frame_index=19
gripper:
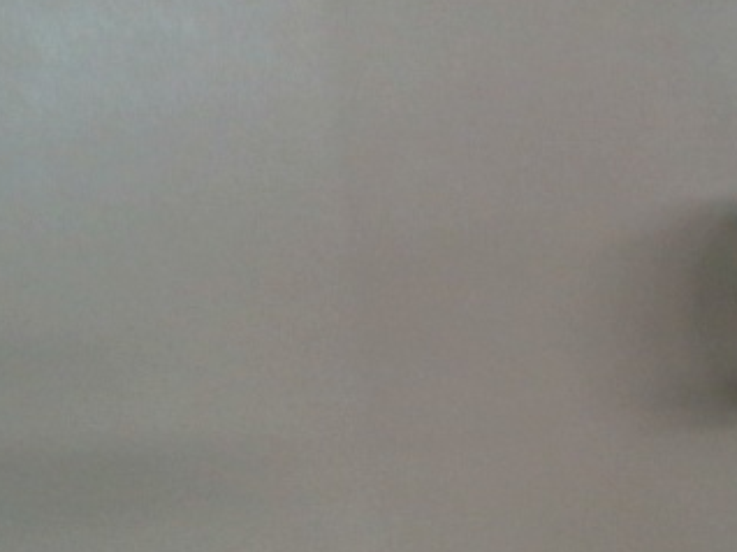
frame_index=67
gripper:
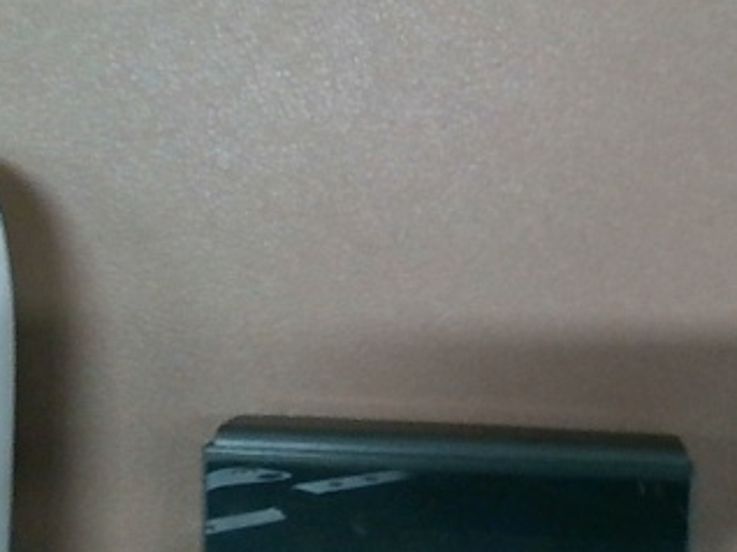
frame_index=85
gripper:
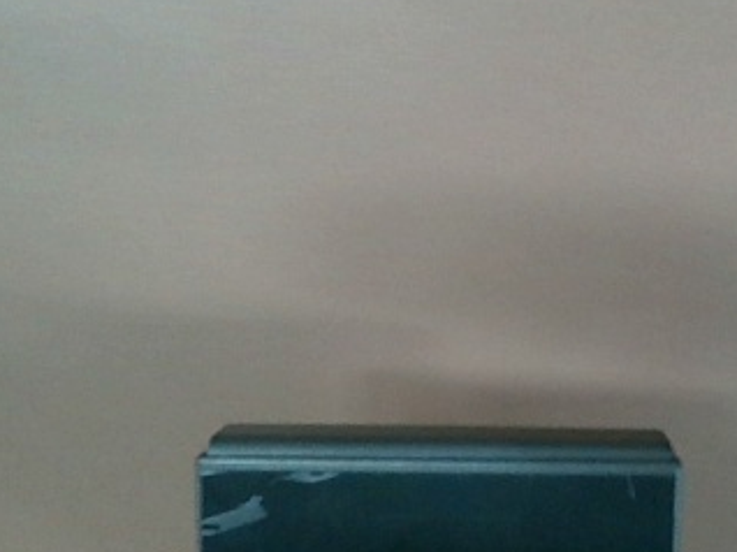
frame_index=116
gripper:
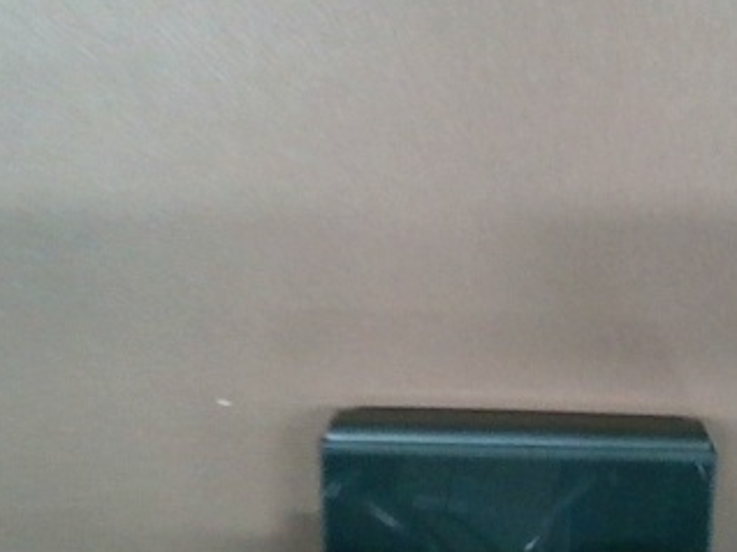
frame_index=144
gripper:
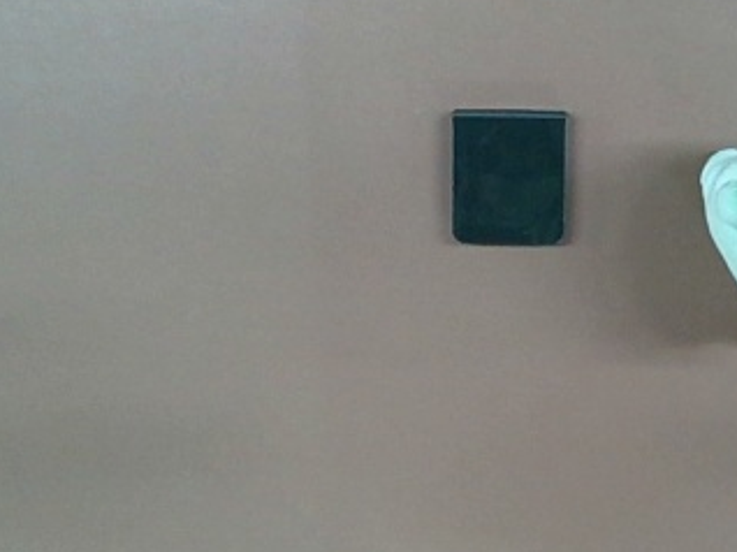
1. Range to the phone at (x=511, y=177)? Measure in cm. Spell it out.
Fifty-six centimetres.
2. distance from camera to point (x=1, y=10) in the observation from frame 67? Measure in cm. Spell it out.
Sixteen centimetres.
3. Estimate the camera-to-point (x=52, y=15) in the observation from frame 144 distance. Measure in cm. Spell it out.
Sixty-one centimetres.
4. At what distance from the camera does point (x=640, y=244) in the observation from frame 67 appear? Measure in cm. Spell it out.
Fourteen centimetres.
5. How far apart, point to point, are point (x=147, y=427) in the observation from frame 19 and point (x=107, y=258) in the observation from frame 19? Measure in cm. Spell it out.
Eleven centimetres.
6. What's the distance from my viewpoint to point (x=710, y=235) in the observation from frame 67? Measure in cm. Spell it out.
Fourteen centimetres.
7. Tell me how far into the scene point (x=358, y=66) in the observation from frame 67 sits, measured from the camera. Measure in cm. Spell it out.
Fifteen centimetres.
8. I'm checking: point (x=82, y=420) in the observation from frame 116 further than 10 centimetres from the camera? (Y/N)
Y.
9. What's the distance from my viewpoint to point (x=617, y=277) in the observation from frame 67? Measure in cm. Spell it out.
Fourteen centimetres.
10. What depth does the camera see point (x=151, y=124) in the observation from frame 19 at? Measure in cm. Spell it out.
Fifty-seven centimetres.
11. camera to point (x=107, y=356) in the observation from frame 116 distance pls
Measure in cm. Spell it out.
Nineteen centimetres.
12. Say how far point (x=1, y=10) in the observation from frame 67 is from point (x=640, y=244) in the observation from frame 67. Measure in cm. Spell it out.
Eleven centimetres.
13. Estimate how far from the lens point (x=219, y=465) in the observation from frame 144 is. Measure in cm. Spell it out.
Sixty-five centimetres.
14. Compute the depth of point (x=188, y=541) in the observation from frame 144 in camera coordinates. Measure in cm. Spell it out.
Sixty-six centimetres.
